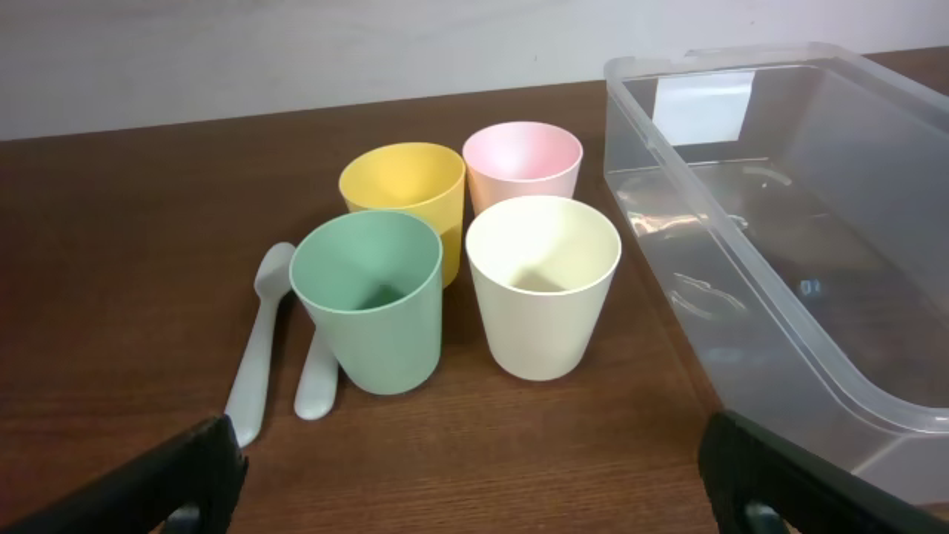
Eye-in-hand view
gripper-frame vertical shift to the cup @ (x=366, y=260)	down by 4.7 cm
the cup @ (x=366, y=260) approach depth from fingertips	18.3 cm
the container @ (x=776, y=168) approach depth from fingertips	35.0 cm
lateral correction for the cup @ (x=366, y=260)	left
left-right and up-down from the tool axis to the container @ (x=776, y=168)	right by 26.6 cm, down by 3.5 cm
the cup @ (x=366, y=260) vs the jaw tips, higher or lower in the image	higher
